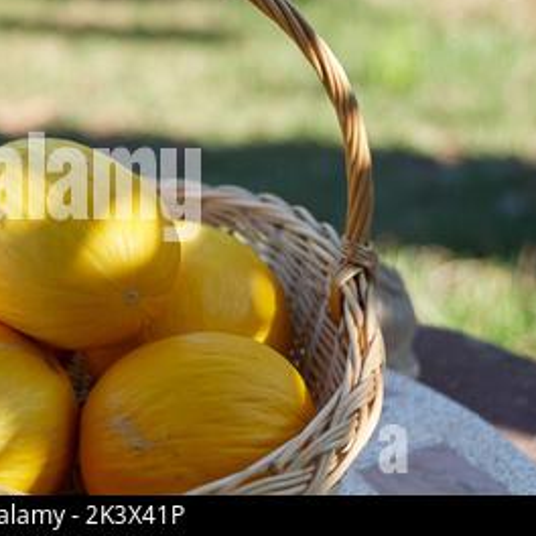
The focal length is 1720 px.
- For this image, determine the depth of the round yellow melon near (187, 413).
- Close to 1.2 meters.
- Depth to the point at (409, 421), please.
- Estimated at 1.5 meters.
- depth of the point at (149, 329)
- 1.3 meters, roughly.
- What's the camera depth reading for the point at (199, 199)?
- Around 1.5 meters.
